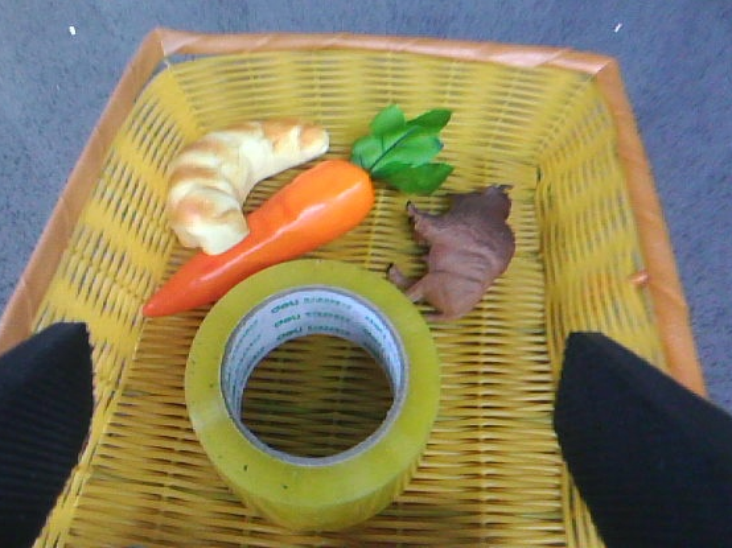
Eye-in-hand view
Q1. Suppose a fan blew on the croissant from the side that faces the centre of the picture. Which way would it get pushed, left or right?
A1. left

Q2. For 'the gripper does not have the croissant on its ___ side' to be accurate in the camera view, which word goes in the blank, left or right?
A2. right

